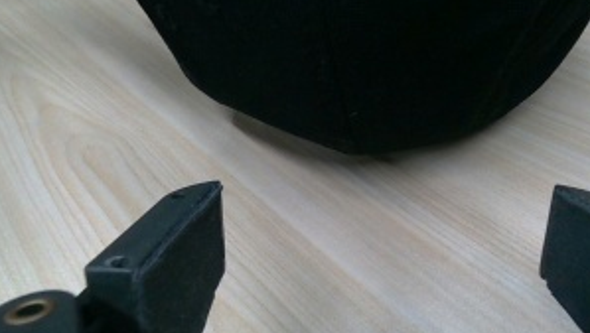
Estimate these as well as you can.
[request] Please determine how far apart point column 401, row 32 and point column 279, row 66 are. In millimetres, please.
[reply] 39 mm
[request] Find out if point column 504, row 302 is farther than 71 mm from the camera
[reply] yes
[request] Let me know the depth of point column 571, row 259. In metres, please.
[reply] 0.082 m
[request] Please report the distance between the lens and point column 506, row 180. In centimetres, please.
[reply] 15.7 cm
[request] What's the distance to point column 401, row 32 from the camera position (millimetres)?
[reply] 116 mm
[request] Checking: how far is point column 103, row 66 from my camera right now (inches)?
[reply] 10.1 in
